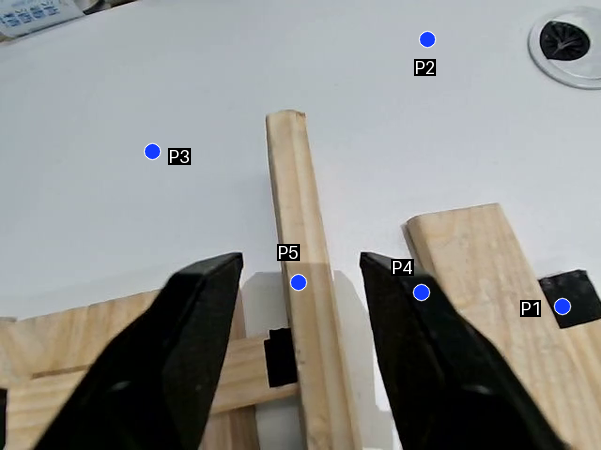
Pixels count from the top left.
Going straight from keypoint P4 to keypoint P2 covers 0.19 meters.
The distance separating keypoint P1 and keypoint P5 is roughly 0.11 meters.
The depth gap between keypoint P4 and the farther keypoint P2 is 0.11 meters.
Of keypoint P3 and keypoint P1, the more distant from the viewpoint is keypoint P3.
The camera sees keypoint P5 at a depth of 0.10 meters.
